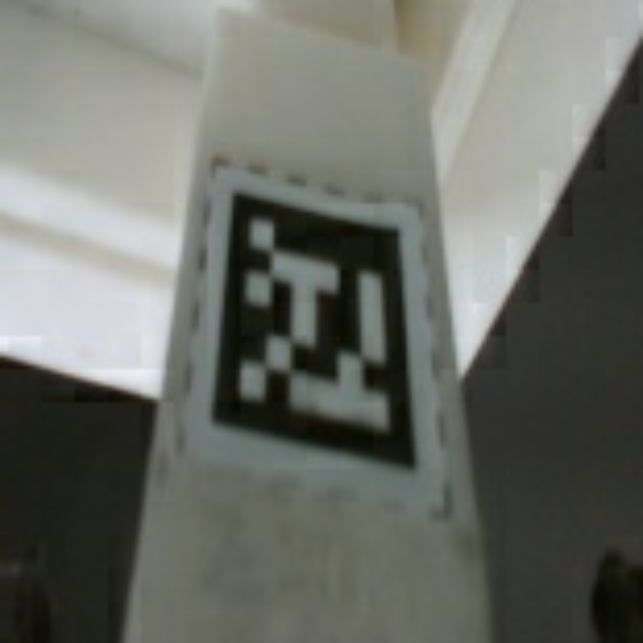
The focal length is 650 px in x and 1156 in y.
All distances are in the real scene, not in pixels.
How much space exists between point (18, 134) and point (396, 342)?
0.073m

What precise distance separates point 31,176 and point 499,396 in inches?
5.31

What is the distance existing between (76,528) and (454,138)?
0.155 metres

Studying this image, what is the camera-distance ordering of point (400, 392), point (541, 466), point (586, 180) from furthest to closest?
point (541, 466) → point (586, 180) → point (400, 392)

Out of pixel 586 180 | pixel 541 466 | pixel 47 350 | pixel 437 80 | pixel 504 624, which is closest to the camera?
pixel 437 80

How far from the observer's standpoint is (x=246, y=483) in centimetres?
6.2

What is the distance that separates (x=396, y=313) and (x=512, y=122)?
0.154ft

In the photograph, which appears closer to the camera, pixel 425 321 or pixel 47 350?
pixel 425 321

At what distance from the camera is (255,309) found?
7.1 cm

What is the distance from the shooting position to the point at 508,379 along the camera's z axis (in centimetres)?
19.1

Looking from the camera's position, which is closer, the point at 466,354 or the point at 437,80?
the point at 437,80

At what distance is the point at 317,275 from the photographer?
0.244 feet

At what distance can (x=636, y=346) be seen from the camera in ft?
0.619

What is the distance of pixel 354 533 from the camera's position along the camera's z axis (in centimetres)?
6.2

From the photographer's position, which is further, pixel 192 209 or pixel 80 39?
pixel 80 39

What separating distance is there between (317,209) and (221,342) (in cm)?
1.7

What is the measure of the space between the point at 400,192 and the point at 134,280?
6.0cm

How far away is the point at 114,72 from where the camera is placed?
0.123 meters

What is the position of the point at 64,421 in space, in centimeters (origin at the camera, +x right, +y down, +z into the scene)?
(-7.4, 1.6, 18.7)

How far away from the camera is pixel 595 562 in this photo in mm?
244

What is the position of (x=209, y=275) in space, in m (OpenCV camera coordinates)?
(-0.012, -0.003, 0.071)

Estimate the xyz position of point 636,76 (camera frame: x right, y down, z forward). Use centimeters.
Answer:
(6.8, -3.0, 14.5)

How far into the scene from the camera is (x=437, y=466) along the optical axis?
0.067 meters
